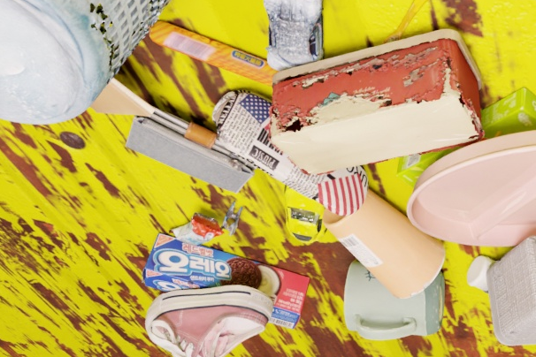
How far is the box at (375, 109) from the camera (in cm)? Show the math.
Edges: (270, 126), (481, 84)
Physical size ≈ 17.9 cm
Apparent size = √((481 - 270)² + (126 - 84)²) = 215 px
Focal length ≈ 810 px
Depth = focal length × physical size / apparent size = 810 × 17.9 / 215 = 67.4 cm
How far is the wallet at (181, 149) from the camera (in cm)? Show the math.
Edges: (131, 125), (249, 179)
Physical size ≈ 13.3 cm
Apparent size = √((249 - 131)² + (179 - 125)²) = 130 px
Depth = focal length × physical size / apparent size = 810 × 13.3 / 130 = 82.9 cm
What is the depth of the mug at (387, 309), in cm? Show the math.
Edges: (343, 299), (444, 299)
Physical size ≈ 11.7 cm
Apparent size = 444 - 343 = 101 px
Depth = focal length × physical size / apparent size = 810 × 11.7 / 101 = 93.8 cm
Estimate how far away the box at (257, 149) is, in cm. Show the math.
Edges: (216, 104), (364, 201)
Physical size ≈ 16.8 cm
Apparent size = √((364 - 216)² + (201 - 104)²) = 177 px
Depth = focal length × physical size / apparent size = 810 × 16.8 / 177 = 76.9 cm
